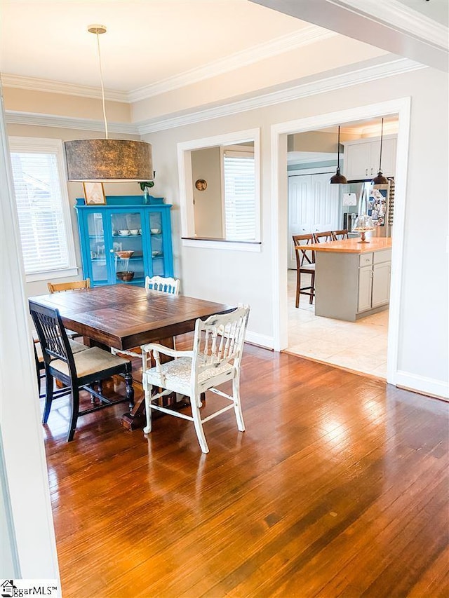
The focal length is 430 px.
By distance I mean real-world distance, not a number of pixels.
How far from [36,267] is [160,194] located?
1812mm

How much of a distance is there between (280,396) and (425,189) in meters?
1.92

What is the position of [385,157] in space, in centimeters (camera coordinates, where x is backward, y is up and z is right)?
(-703, 232, 264)

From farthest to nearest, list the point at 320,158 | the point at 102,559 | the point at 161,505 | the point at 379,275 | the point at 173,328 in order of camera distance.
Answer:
1. the point at 320,158
2. the point at 379,275
3. the point at 173,328
4. the point at 161,505
5. the point at 102,559

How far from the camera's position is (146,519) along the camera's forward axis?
214 centimetres

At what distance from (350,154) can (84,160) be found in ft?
19.6

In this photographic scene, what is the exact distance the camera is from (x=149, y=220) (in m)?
5.35

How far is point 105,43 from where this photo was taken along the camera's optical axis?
3377 mm

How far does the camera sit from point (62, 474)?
8.23 ft

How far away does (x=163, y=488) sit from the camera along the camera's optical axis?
93.1 inches

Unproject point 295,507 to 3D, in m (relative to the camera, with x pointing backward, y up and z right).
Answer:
(-2.19, -1.06, 0.36)

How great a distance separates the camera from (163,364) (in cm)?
298

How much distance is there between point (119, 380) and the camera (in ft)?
12.6

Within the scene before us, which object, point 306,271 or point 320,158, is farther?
point 320,158

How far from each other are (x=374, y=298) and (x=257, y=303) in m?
1.91

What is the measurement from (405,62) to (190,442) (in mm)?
3049

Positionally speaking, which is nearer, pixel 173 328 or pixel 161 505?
pixel 161 505

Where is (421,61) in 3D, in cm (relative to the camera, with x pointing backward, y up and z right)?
(-235, 130, 108)

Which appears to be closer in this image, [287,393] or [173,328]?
[173,328]

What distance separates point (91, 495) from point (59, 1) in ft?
9.63

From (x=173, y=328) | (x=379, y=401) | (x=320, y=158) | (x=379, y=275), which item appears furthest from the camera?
(x=320, y=158)

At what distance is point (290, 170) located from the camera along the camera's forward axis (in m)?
9.10

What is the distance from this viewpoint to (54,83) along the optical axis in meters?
4.41
